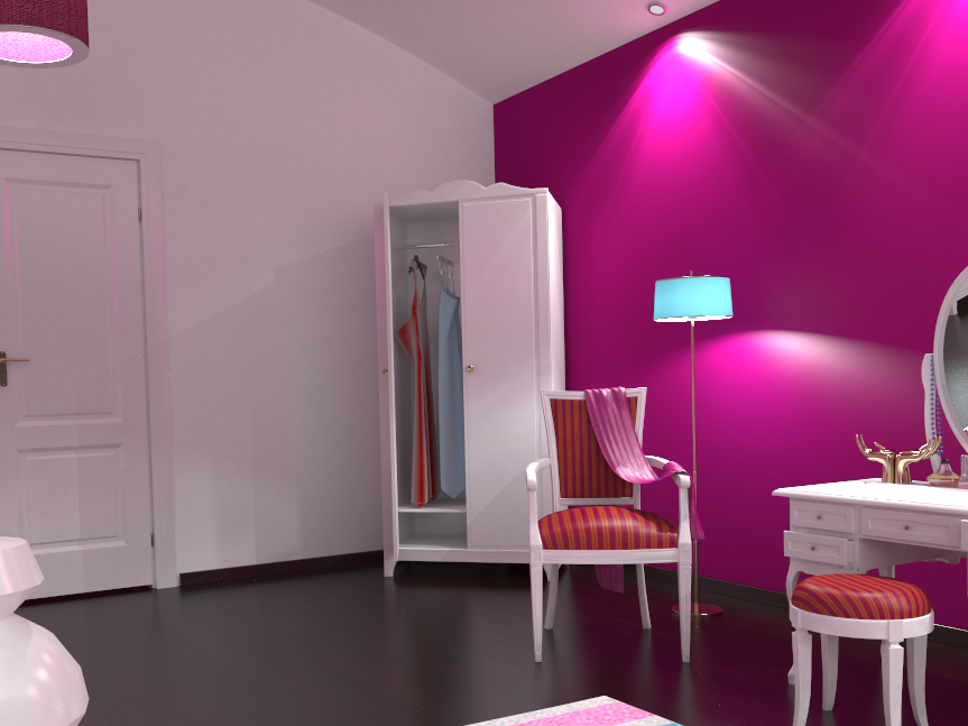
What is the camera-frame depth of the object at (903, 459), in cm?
307.2
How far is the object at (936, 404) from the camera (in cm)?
305.5
